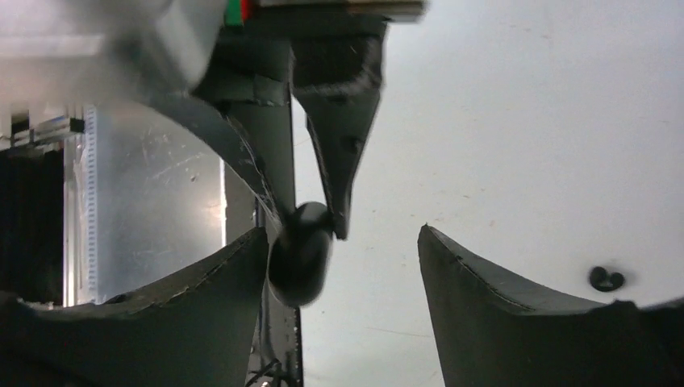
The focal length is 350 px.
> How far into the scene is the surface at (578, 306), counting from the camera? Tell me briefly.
Looking through the camera, the surface at (578, 306) is about 65 mm away.
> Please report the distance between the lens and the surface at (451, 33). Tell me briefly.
Looking through the camera, the surface at (451, 33) is about 382 mm away.
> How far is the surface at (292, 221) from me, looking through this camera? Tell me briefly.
The surface at (292, 221) is at a depth of 151 mm.
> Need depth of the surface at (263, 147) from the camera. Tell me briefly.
Relative to the camera, the surface at (263, 147) sits at a depth of 133 mm.
